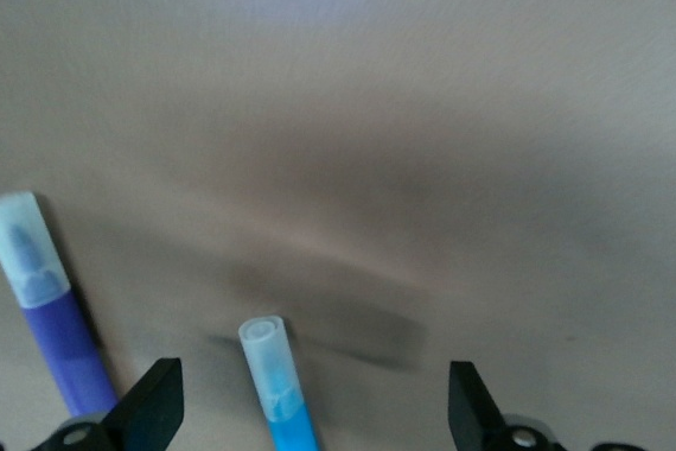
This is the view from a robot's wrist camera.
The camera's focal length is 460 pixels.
(1) What lateral correction lines the TCP up with the marker at 262,334? I need it in m.
Solution: 0.019 m to the left.
(2) Which one, up or down in the camera frame, makes the tool point straight at the marker at 262,334?
Solution: Up.
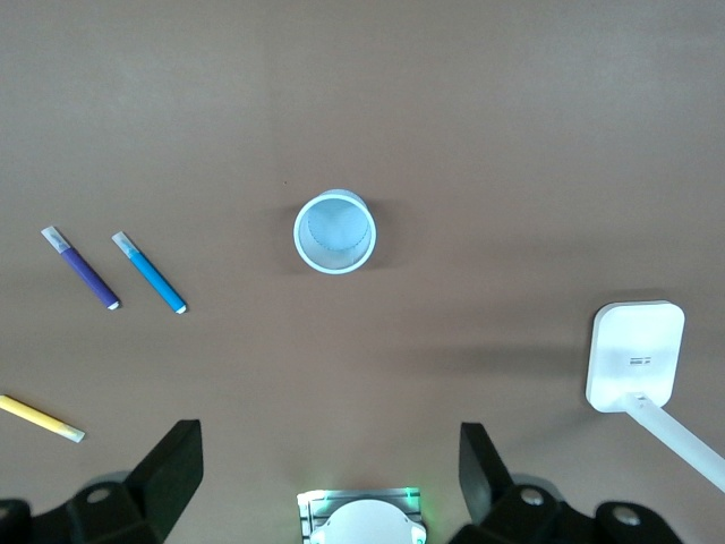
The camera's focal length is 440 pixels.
(3) What lateral correction lines the TCP up with the cup at 335,232? I need it in m.
Solution: 0.024 m to the left.
(4) Which one, up or down in the camera frame, makes the tool point straight at the cup at 335,232?
Solution: Up.
